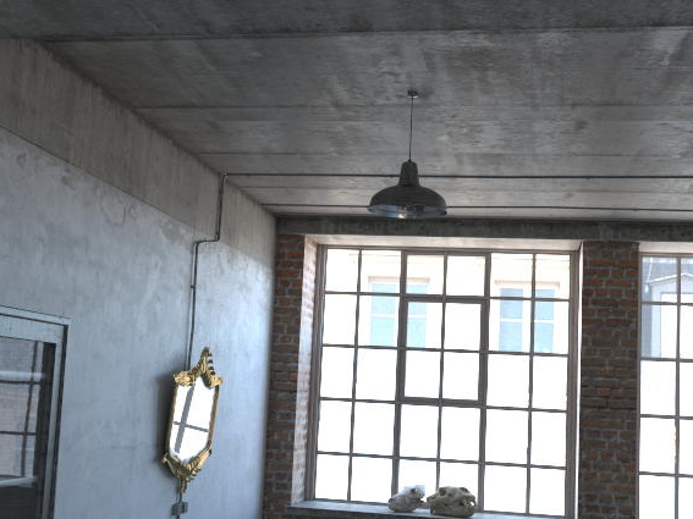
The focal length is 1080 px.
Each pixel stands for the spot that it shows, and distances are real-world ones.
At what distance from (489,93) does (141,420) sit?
339 cm

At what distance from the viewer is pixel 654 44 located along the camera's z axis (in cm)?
570

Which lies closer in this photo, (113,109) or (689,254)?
(113,109)

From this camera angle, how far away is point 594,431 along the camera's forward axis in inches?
431

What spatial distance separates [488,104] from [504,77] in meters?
0.59

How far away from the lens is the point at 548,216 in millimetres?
10994

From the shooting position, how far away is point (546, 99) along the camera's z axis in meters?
6.80

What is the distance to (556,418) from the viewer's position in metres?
11.8

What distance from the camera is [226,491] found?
10.0 metres

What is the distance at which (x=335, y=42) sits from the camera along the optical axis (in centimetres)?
587

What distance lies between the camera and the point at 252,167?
9268 millimetres

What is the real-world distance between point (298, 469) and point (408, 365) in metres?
1.68

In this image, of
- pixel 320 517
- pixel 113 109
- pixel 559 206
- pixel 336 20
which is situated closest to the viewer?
pixel 336 20

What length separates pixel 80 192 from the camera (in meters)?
6.62

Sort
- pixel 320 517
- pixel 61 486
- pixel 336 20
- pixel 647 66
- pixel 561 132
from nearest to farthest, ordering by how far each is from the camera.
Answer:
1. pixel 336 20
2. pixel 647 66
3. pixel 61 486
4. pixel 561 132
5. pixel 320 517

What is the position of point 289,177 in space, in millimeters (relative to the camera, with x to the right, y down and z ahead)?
(-512, -728, 9615)

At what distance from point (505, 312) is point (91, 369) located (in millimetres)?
6167

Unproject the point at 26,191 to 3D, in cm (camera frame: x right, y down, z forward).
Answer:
(-176, -38, 591)

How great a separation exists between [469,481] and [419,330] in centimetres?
173

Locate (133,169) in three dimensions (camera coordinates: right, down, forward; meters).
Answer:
(-1.48, -0.63, 7.50)

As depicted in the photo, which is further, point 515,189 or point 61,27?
point 515,189

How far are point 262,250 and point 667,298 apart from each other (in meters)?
4.39

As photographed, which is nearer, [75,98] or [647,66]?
[647,66]
